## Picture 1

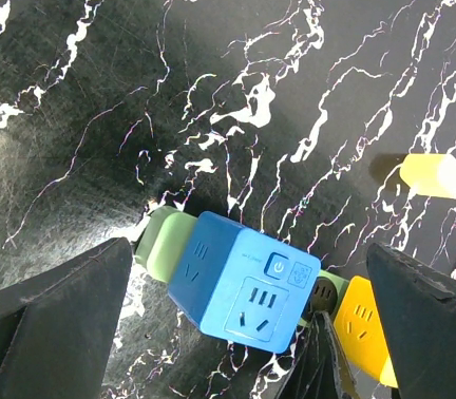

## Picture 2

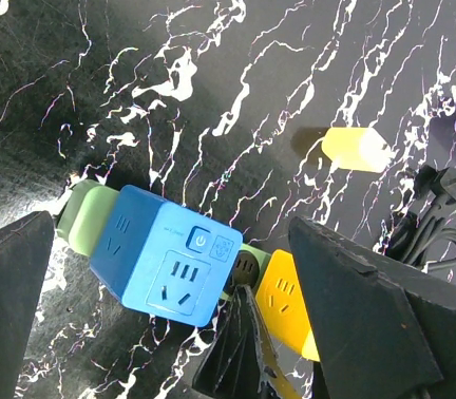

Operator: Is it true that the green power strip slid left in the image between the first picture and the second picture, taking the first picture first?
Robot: yes
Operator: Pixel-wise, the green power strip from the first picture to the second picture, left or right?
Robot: left
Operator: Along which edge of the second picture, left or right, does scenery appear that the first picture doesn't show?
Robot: right
